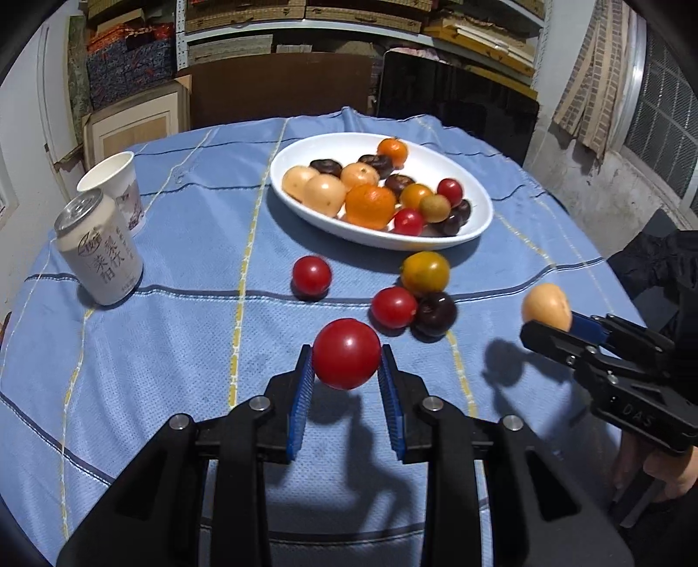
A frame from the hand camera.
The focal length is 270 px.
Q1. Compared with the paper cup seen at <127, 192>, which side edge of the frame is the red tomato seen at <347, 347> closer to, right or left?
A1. right

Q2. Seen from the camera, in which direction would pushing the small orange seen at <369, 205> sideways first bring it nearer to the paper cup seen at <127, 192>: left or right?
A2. left

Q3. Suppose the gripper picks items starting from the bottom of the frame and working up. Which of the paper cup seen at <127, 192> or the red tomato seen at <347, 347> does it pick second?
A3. the paper cup

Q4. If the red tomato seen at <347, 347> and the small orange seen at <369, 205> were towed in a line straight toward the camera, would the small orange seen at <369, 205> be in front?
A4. no

